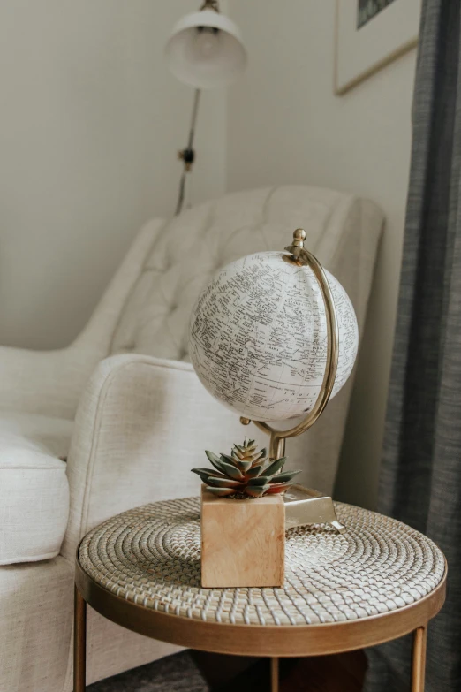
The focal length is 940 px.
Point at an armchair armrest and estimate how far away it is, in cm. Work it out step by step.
Pixel: (140, 438)
Edges: (61, 551), (195, 375)
Apparent size = sqrt((195 - 61)**2 + (551 - 375)**2) = 221 px
Real size ~ 29.5 cm
Distance = focal length * real size / apparent size = 940 * 29.5 / 221 = 125.5 cm
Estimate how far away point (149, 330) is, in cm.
173.1
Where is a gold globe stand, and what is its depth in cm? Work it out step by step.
Pixel: (304, 496)
Edges: (304, 231), (304, 522)
Apparent size = 522 - 231 = 291 px
Real size ~ 35.0 cm
Distance = focal length * real size / apparent size = 940 * 35.0 / 291 = 113.1 cm
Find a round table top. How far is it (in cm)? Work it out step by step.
Pixel: (267, 619)
Edges: (76, 577), (444, 590)
Apparent size = sqrt((444 - 76)**2 + (590 - 577)**2) = 368 px
Real size ~ 38.2 cm
Distance = focal length * real size / apparent size = 940 * 38.2 / 368 = 97.6 cm
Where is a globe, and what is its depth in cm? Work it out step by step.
Pixel: (268, 337)
Edges: (261, 252), (275, 420)
Apparent size = sqrt((275 - 261)**2 + (420 - 252)**2) = 169 px
Real size ~ 19.9 cm
Distance = focal length * real size / apparent size = 940 * 19.9 / 169 = 110.7 cm
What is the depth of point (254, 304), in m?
1.098
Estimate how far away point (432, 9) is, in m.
1.317
